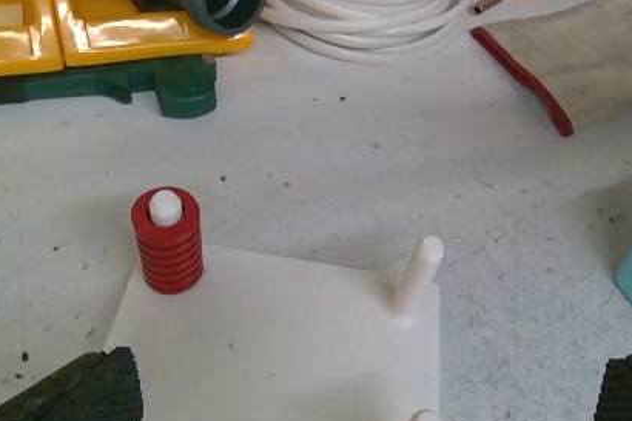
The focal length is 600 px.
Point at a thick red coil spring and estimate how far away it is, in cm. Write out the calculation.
Location: (171, 259)
Edge pixels: (138, 242), (201, 238)
Size in pixels = sqrt((201 - 138)^2 + (242 - 238)^2) = 63 px
Physical size ≈ 2.7 cm
Depth = focal length * physical size / size in pixels = 600 * 2.7 / 63 = 25.7 cm
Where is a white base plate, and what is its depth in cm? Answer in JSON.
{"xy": [281, 372], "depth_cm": 28.3}
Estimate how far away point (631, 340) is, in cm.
34.3
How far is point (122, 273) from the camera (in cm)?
31.2
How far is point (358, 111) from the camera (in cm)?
42.7
